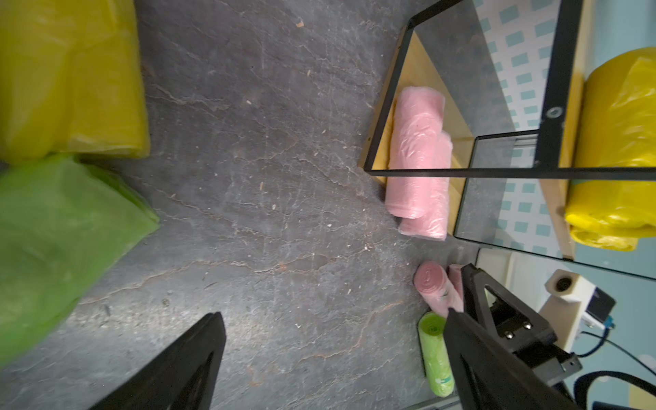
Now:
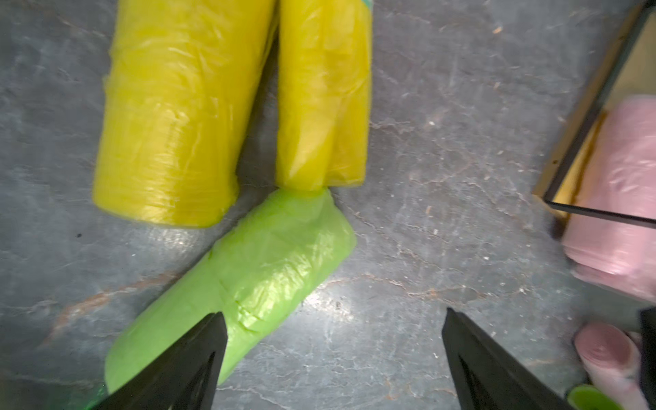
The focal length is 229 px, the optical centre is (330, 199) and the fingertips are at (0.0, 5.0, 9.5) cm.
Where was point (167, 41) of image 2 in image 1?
out of view
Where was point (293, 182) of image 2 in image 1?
[12, 150]
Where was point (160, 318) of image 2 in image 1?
out of view
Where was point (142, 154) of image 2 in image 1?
out of view
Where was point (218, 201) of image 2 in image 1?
out of view
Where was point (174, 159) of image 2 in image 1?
out of view
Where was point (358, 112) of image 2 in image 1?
[111, 71]
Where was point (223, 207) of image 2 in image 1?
out of view
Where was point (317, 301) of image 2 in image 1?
[131, 304]
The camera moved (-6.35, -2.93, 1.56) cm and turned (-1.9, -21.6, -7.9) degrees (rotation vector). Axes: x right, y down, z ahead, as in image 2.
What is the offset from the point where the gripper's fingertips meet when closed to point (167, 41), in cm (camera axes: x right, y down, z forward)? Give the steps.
Match in image 1: out of view, so can't triangulate
Depth ~ 8.9 cm
Right of the camera ~ -6.4 cm
Down from the camera ~ -5.8 cm
From the fingertips = (right, down, depth) - fingertips = (-6.4, -5.8, 8.9) - (0.0, 5.0, 9.5) = (-6.4, -10.8, -0.6) cm
Between the fingers? no
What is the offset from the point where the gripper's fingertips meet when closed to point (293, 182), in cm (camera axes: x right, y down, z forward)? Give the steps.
Match in image 1: (12, 150)
Lens distortion: small
Corrected for the turn = (12, 150) rotated by (1.9, 21.6, 7.9) degrees = (188, 132)
Parallax in x = 188 - 293 = -105 px
Pixels from centre = 188 - 330 = -142 px
Depth = (focal length * move right - pixels from centre * move ahead) / parallax = (229 * (-6.35) - (-142) * 1.56) / (-105) = (-1454.15 - (-221.52)) / (-105) = -1232.63 / (-105) = 11.7 cm
Right of the camera = (x - centre x) * depth / focal length = (293 - 330) * 11.7 / 229 = -1.9 cm
Down from the camera = (y - centre y) * depth / focal length = (182 - 199) * 11.7 / 229 = -0.9 cm
From the fingertips = (right, down, depth) - fingertips = (-1.9, -0.9, 11.7) - (0.0, 5.0, 9.5) = (-1.9, -5.9, 2.2) cm
Between the fingers? no
